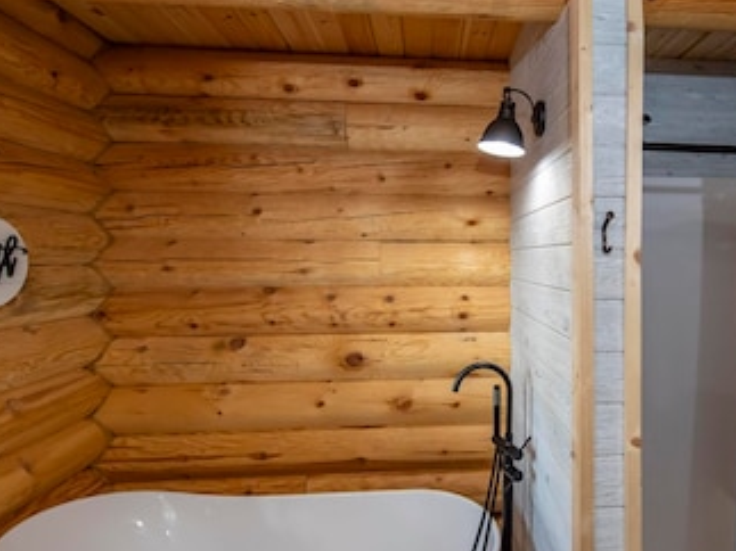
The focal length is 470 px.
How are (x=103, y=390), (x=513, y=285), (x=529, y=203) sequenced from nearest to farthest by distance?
(x=529, y=203) < (x=513, y=285) < (x=103, y=390)

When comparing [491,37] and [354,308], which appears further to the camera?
[354,308]

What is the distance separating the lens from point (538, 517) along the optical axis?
56.0 inches

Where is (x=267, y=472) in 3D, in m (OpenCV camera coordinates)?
(-0.39, 0.90, 2.36)

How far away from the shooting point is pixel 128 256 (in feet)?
7.87

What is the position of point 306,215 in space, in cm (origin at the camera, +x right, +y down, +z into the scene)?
(-22, -28, 225)

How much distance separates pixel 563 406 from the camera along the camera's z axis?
1.20 meters

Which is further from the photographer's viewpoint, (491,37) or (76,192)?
(76,192)

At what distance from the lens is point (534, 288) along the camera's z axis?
1.55 metres

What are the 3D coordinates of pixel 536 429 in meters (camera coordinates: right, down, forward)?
(0.59, 0.52, 1.49)

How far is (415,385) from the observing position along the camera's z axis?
219cm

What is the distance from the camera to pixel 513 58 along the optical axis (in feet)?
5.94

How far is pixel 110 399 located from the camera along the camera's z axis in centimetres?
243

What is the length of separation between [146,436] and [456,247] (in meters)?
1.63

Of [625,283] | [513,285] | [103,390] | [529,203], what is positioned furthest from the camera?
[103,390]

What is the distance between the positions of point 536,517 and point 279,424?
1250 mm

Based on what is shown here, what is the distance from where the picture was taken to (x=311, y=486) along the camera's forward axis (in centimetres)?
232

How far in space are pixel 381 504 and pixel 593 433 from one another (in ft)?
4.04

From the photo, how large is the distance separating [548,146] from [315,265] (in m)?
1.25

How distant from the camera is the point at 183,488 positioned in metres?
2.40

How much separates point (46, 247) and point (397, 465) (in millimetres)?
1672

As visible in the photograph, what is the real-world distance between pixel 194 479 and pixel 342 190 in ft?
4.84
